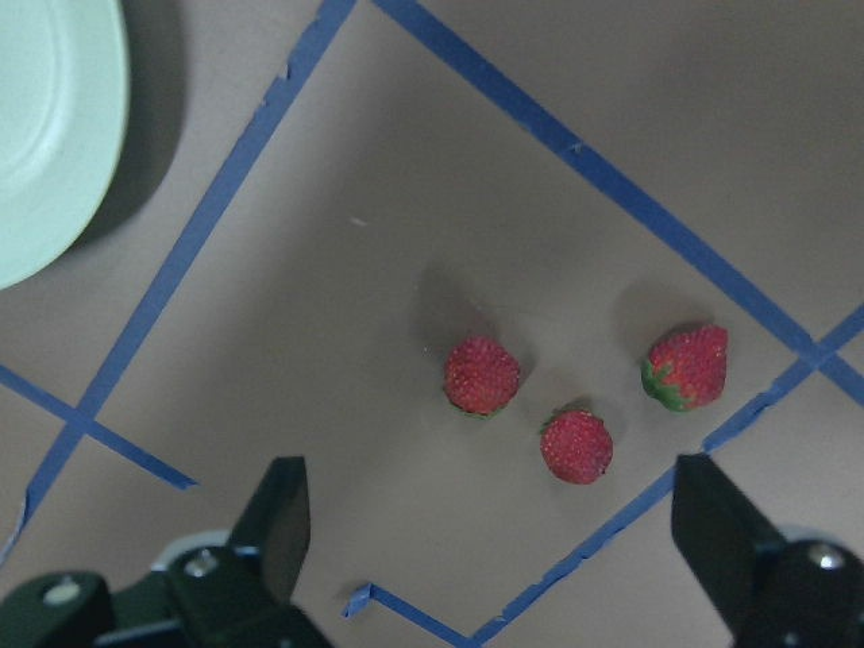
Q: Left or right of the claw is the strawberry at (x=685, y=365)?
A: right
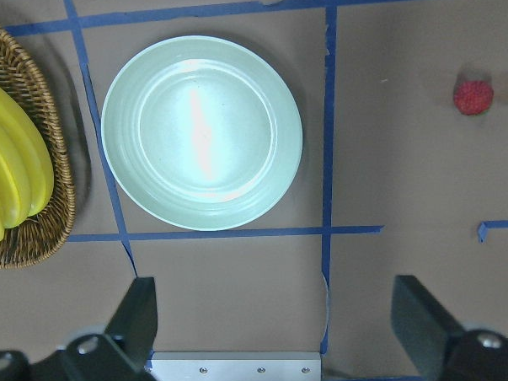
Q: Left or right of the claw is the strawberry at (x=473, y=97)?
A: right
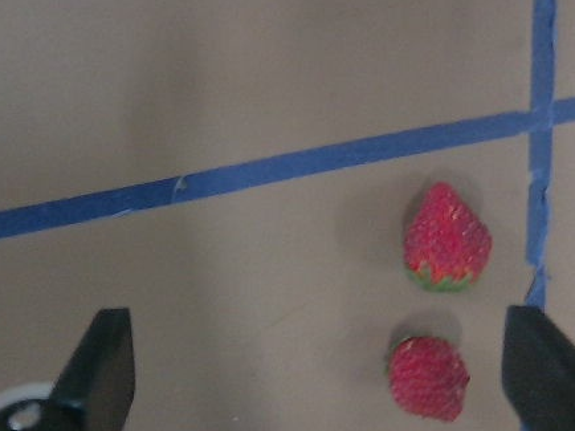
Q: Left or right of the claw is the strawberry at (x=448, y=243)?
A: right
